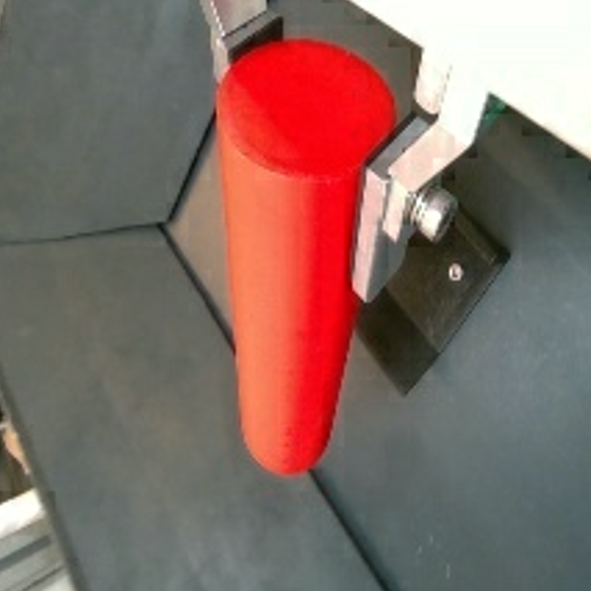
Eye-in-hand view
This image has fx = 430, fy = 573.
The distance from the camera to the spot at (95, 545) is 38 cm.
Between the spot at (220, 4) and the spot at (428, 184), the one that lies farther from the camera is the spot at (220, 4).
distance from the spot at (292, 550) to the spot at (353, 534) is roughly 6 cm
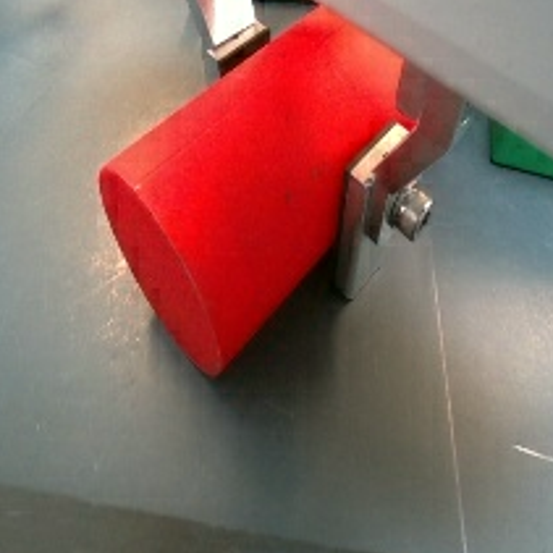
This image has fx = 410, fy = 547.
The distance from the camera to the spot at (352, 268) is 13 cm.
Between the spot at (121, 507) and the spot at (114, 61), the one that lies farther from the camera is the spot at (114, 61).
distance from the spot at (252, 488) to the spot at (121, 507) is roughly 3 cm
